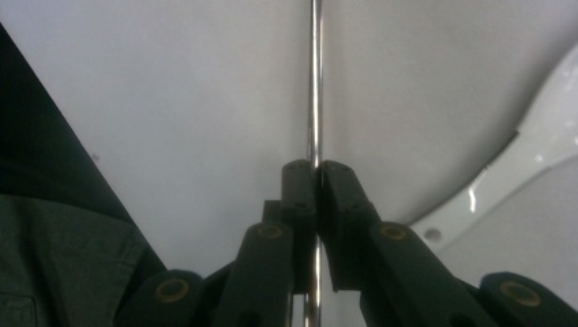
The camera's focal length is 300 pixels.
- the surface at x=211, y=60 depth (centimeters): 12.5
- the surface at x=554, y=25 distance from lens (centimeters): 11.9
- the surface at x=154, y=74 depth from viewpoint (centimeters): 12.6
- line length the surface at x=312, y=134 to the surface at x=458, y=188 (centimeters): 6.6
